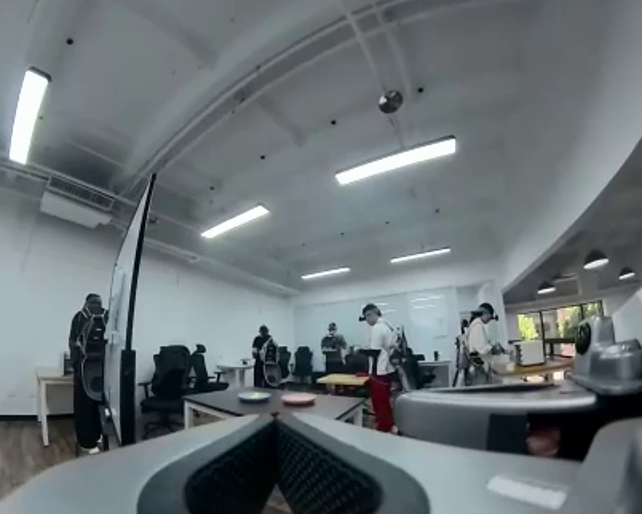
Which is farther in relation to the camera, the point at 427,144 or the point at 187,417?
the point at 427,144

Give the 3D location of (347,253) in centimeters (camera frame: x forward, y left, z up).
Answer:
(664.8, -71.4, 11.5)

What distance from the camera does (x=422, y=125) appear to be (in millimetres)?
2827

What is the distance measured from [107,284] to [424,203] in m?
5.550

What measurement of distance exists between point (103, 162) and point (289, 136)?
2.429 metres

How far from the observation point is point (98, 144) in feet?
6.836

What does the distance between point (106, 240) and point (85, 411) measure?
2674 mm

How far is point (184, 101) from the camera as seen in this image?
78.97 inches

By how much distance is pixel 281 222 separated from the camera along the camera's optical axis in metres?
4.817

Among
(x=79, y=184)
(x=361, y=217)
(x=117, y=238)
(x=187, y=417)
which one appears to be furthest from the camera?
(x=361, y=217)

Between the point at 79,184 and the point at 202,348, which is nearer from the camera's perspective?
the point at 79,184

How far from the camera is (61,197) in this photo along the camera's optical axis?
1.923 meters

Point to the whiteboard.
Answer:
(131,310)

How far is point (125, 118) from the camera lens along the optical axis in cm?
196.4

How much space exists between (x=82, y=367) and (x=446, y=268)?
6.664 meters

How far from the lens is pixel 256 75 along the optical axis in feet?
5.987

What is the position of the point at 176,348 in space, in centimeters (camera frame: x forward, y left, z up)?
(266.6, 189.9, -118.6)

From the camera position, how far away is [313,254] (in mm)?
6610
